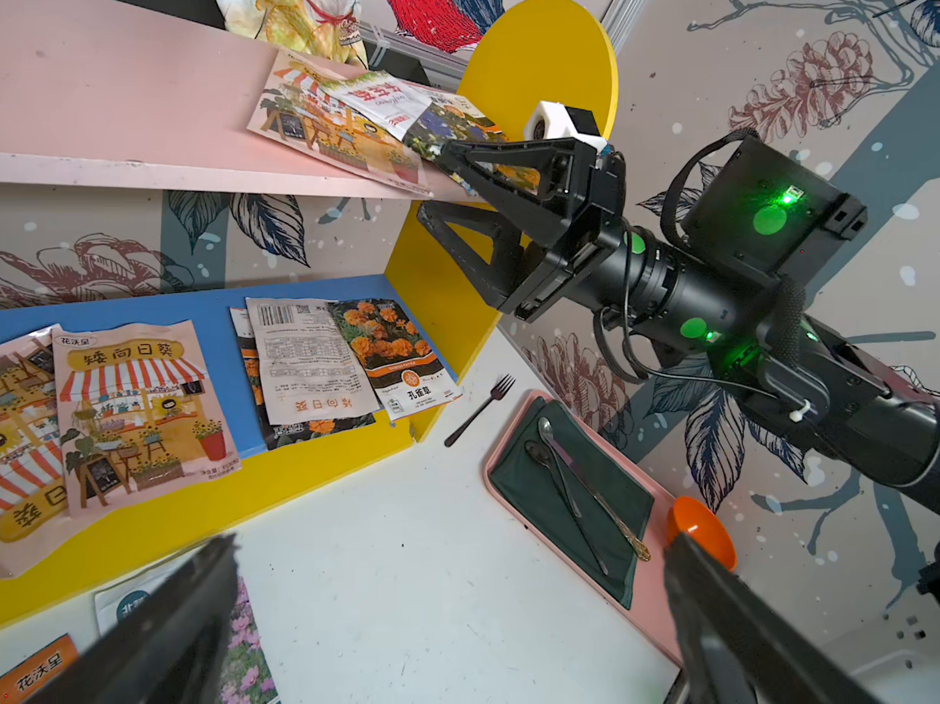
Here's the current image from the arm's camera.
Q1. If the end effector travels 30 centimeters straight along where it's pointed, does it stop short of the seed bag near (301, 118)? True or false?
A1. False

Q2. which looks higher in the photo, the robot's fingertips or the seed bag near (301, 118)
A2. The seed bag near (301, 118)

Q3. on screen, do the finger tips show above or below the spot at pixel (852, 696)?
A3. Above

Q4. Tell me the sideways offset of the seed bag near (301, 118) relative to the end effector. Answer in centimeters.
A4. 9.5 centimeters to the left

